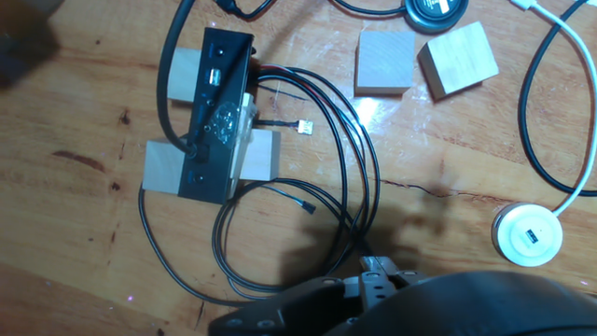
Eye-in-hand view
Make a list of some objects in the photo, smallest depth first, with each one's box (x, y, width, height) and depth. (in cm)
- black cable: [157, 0, 39, 156]; 22.6 cm
- wooden block: [418, 21, 81, 79]; 37.3 cm
- wooden block: [354, 32, 61, 63]; 37.6 cm
- wooden block: [168, 48, 33, 55]; 39.2 cm
- wooden block: [143, 129, 138, 65]; 39.5 cm
- white round usb device: [492, 203, 71, 64]; 40.0 cm
- black cable: [212, 68, 169, 225]; 43.2 cm

